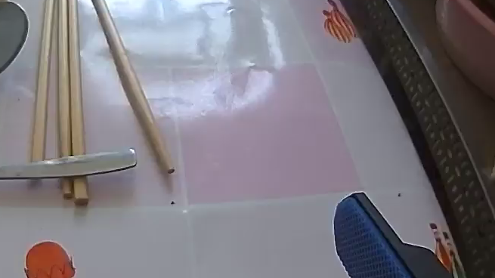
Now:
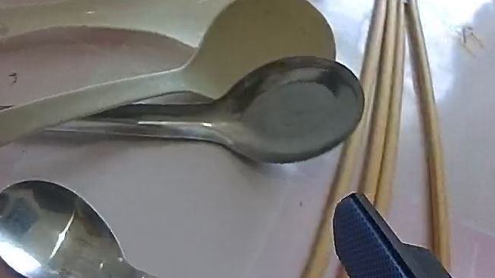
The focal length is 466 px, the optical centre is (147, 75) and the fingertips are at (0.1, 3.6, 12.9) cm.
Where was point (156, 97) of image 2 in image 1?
out of view
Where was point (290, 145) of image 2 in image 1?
out of view
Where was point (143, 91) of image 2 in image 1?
out of view
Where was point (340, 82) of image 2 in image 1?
[8, 12]
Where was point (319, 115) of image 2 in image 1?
[2, 38]
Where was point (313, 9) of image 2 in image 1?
out of view
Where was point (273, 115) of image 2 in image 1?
out of view
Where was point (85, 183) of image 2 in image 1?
out of view
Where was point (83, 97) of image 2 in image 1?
out of view
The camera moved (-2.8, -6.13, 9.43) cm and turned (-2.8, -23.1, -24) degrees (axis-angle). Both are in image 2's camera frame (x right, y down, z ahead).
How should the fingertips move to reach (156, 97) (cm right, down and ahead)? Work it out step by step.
Same point in image 1: out of view, so can't triangulate
Estimated depth ≈ 19.3 cm
Right of the camera = (x − centre x) × depth / focal length = (156 − 147) × 19.3 / 466 = 0.4 cm
Down from the camera = (y − centre y) × depth / focal length = (97 − 75) × 19.3 / 466 = 0.9 cm
Offset = (right, down, depth) − fingertips = (0.4, 0.9, 19.3) − (0.1, 3.6, 12.9) = (0.3, -2.7, 6.4) cm
Is that point where the fingertips would close? no
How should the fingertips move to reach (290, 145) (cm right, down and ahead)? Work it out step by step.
Same point in image 1: out of view, so can't triangulate
Estimated depth ≈ 17.9 cm
Right of the camera ≈ 5.7 cm
Down from the camera ≈ 2.8 cm
Offset = (right, down, depth) − fingertips = (5.7, 2.8, 17.9) − (0.1, 3.6, 12.9) = (5.6, -0.8, 5.0) cm
Is that point where the fingertips would close? no
